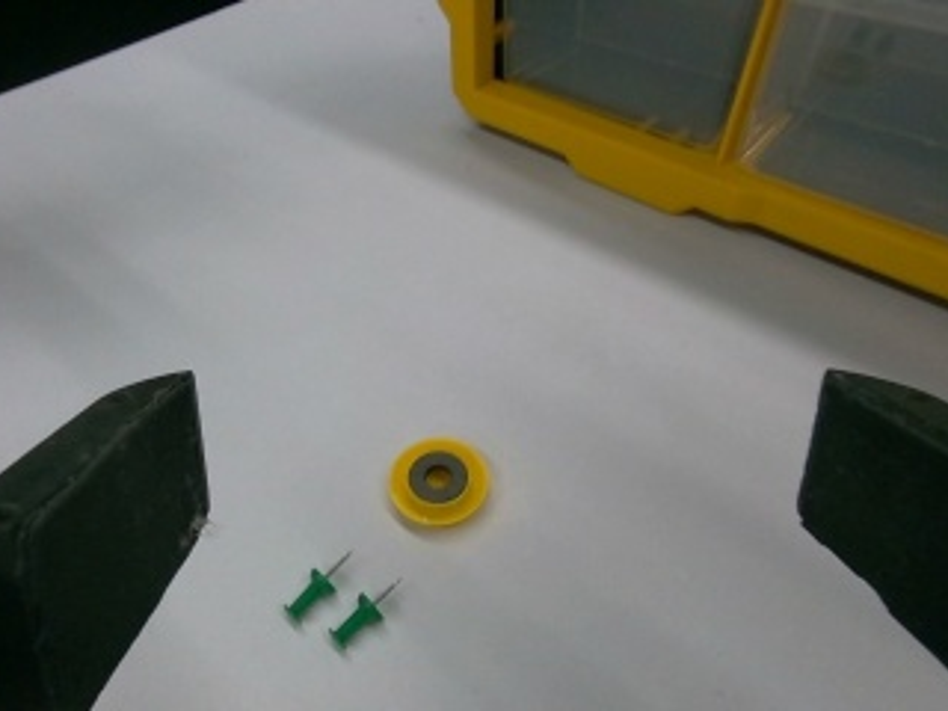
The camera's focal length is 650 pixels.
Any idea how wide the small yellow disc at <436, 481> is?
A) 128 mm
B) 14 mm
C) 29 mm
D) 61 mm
C)
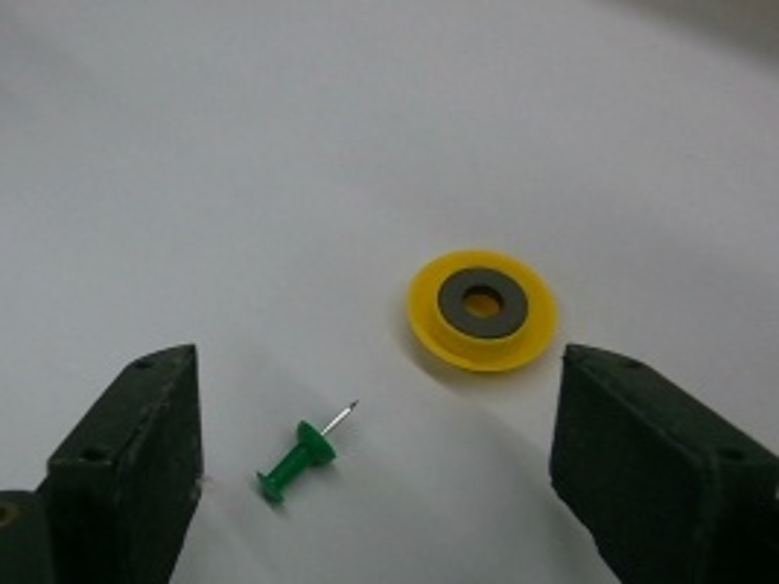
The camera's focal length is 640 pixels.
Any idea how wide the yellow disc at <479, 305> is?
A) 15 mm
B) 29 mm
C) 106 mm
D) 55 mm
B)
